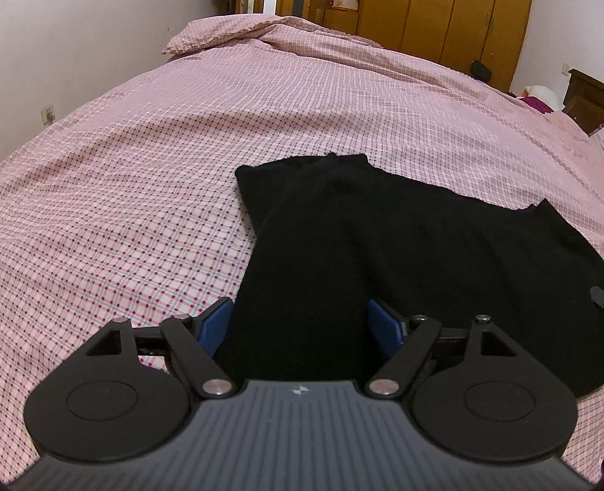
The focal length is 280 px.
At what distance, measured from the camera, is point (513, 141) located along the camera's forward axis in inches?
19.50

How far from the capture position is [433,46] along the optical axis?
2.02 meters

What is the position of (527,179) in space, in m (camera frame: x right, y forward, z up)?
(0.380, 0.357, 0.101)

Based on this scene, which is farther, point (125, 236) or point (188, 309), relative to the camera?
point (125, 236)

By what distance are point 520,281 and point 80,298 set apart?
334 millimetres

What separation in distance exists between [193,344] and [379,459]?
2.42 inches

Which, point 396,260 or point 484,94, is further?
point 484,94

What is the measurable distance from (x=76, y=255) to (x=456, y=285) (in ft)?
0.92

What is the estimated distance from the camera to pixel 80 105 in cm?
113.0

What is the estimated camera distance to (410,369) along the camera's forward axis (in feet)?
0.22

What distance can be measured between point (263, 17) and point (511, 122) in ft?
2.87

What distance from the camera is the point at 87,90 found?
3.740 feet

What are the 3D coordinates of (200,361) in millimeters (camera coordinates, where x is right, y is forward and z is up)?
(-28, 70, -34)

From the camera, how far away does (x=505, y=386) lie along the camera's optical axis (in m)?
0.05

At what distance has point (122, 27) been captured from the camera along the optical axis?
116.3cm

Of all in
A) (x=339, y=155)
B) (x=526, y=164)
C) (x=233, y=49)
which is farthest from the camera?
(x=233, y=49)

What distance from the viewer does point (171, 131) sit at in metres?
0.29

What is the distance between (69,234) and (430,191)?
343 mm

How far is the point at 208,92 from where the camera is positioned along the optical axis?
41.0 cm

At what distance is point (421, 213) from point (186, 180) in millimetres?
210

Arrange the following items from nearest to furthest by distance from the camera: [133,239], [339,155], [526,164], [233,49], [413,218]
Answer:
[133,239] < [413,218] < [339,155] < [526,164] < [233,49]

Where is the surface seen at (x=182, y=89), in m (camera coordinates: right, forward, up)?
(-0.211, 0.421, 0.266)
